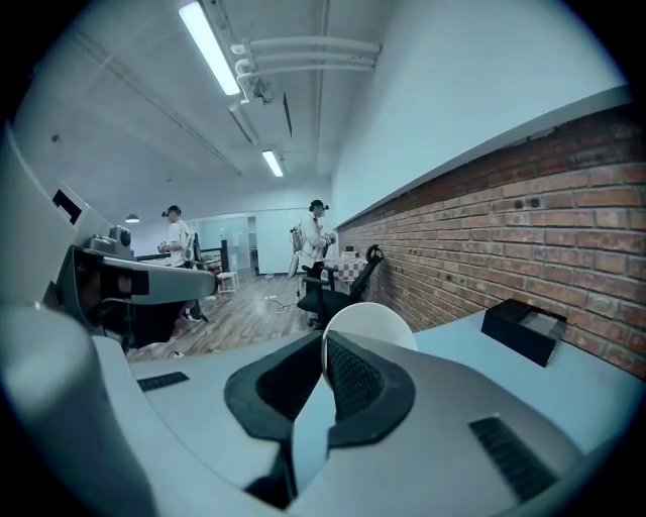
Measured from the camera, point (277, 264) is 4.82 metres away.
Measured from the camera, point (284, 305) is 2.55 metres away.
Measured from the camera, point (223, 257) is 4.41 metres away.
